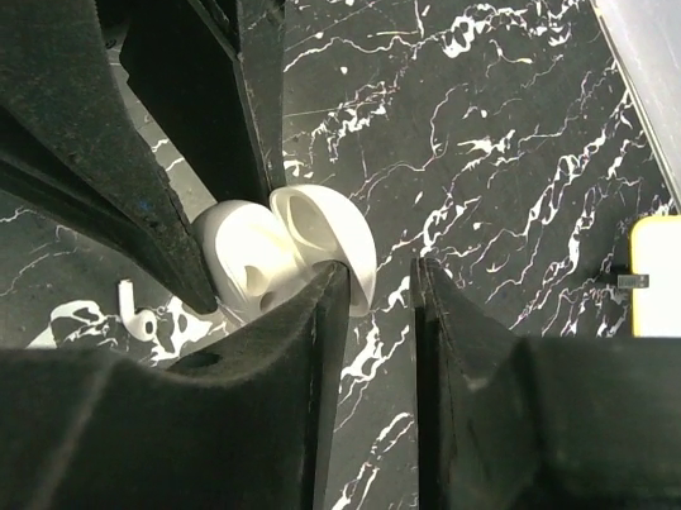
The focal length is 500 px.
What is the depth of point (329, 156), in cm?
32.3
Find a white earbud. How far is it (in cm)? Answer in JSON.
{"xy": [142, 325], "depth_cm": 25.5}
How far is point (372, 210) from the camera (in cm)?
34.0
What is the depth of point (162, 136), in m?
0.27
